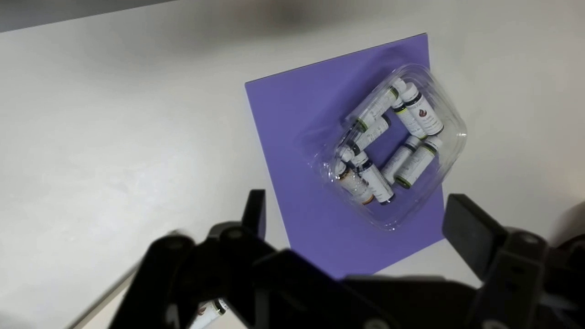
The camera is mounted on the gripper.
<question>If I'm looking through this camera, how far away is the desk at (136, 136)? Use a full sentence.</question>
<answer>The scene depth at the desk at (136, 136) is 36.2 centimetres.</answer>
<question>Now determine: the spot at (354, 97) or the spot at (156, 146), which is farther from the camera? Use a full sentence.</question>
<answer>Checking the spot at (354, 97) against the spot at (156, 146), the farther from the camera turns out to be the spot at (354, 97).</answer>
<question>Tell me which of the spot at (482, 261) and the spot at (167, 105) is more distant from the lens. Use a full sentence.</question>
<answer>Ranking the spot at (482, 261) and the spot at (167, 105) by depth, the farther comes out as the spot at (167, 105).</answer>
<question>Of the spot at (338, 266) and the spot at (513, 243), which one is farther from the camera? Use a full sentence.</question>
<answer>When the spot at (513, 243) and the spot at (338, 266) are compared by camera distance, the farther is the spot at (338, 266).</answer>
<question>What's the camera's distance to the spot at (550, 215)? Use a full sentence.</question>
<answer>The spot at (550, 215) is at a depth of 64.9 centimetres.</answer>
